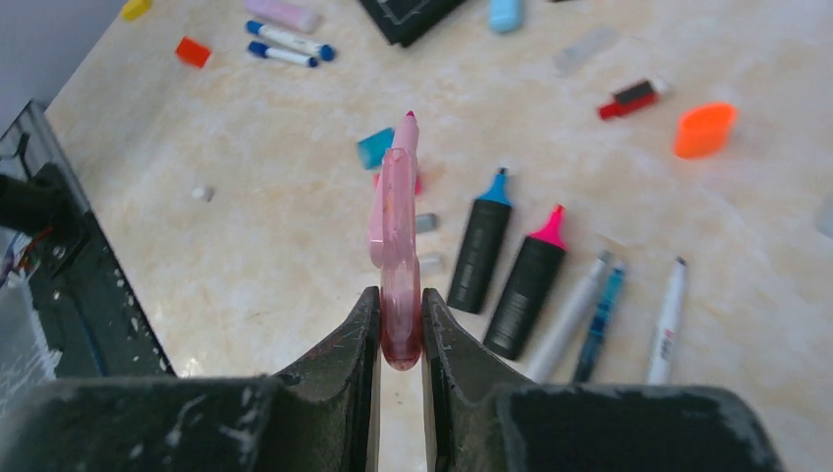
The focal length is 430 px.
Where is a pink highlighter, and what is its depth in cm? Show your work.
Location: (391, 235)
Edges: (368, 242), (414, 241)
Apparent span = √((414 − 368)² + (242 − 241)²) = 46 px
Real span ≈ 1.6 cm
Depth = focal length × real span / apparent span = 430 × 1.6 / 46 = 15.0 cm
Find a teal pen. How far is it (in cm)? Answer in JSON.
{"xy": [591, 349], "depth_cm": 23.4}
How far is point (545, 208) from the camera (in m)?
0.279
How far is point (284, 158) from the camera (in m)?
0.401
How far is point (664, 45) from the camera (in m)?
0.278
